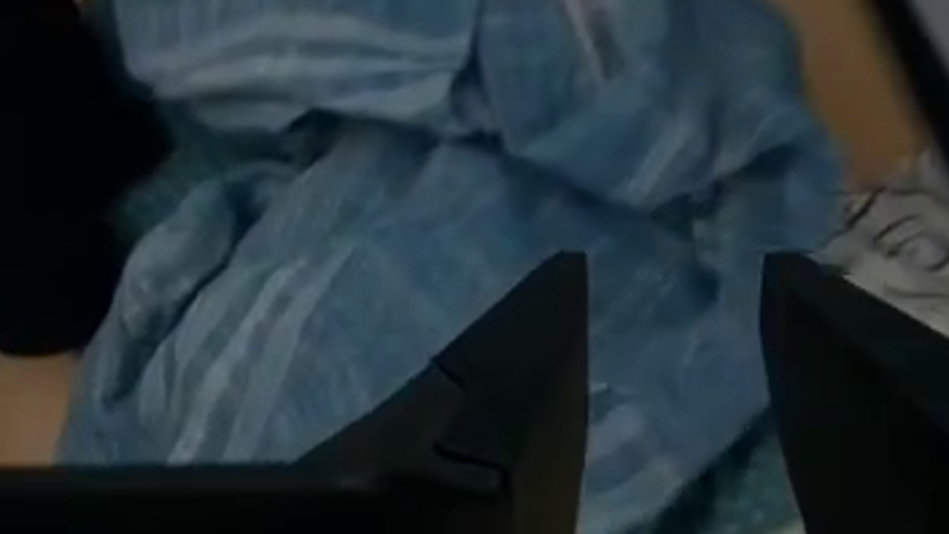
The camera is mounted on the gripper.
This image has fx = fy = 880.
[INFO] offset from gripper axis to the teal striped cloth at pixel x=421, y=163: left by 6.0 centimeters and down by 4.2 centimeters
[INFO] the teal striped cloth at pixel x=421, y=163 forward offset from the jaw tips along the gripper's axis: 14.3 centimeters
